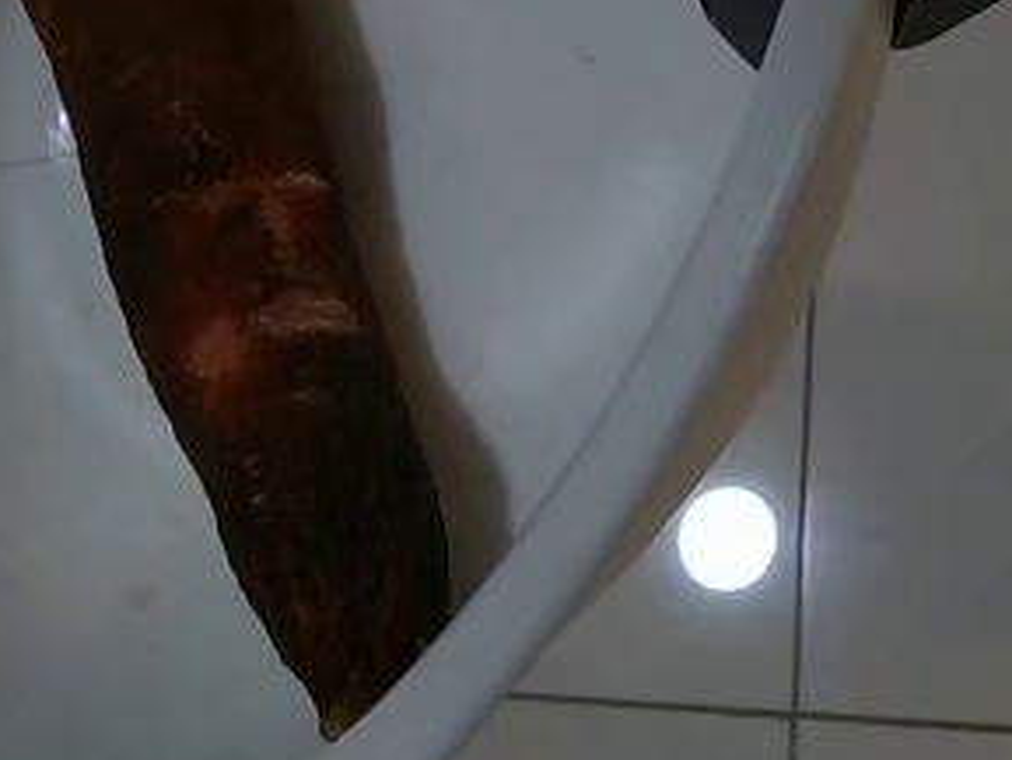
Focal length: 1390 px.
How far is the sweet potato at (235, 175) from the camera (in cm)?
13.0
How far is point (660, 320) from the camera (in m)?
0.073
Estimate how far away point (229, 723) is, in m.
0.122
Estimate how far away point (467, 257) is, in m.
0.130
